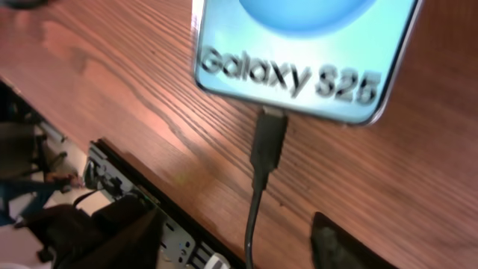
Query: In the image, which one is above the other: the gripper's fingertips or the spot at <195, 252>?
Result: The gripper's fingertips
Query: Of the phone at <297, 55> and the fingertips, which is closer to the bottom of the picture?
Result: The fingertips
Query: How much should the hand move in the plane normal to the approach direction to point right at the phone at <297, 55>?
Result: 21mm right and 61mm up
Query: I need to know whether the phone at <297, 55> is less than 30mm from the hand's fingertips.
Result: Nope
